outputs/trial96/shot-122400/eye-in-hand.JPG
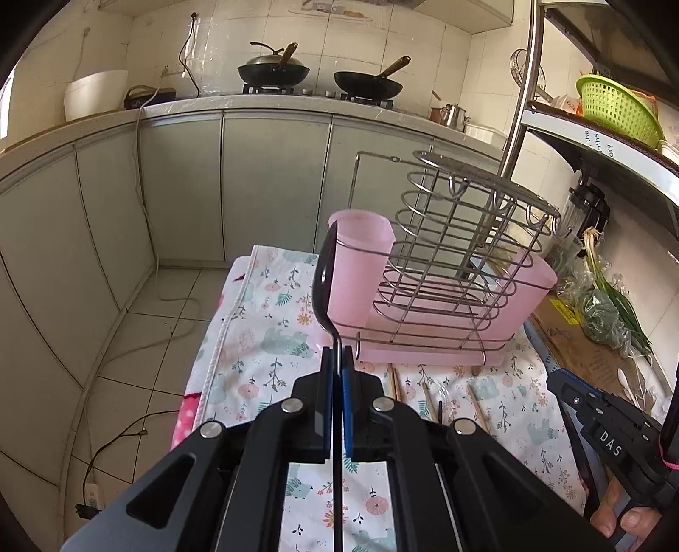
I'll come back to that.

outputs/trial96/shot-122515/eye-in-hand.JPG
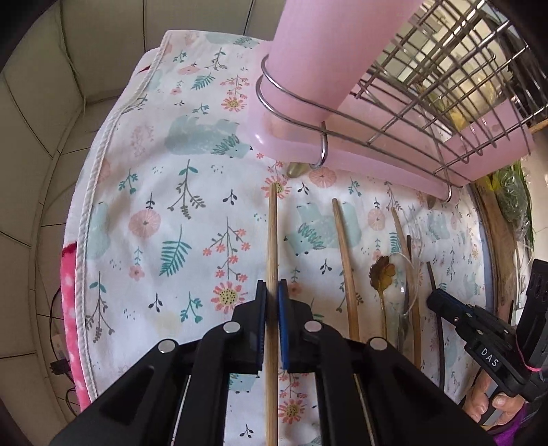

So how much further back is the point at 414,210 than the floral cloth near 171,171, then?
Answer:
5.6 cm
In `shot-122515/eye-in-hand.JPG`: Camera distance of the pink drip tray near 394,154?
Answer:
14.7 cm
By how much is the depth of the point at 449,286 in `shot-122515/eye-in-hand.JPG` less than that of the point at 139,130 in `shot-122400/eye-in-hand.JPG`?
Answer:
45.7 cm
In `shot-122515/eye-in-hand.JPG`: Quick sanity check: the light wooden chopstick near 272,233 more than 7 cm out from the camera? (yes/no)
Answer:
Yes
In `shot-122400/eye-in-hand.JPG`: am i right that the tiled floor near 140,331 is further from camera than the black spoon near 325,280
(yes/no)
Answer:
Yes
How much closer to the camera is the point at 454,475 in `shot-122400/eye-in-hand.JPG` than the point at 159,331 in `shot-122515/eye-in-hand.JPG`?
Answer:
4.8 cm
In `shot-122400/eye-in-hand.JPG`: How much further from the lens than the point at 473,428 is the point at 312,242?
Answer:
101.3 cm
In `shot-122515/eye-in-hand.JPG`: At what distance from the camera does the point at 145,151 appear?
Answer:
12.4 cm
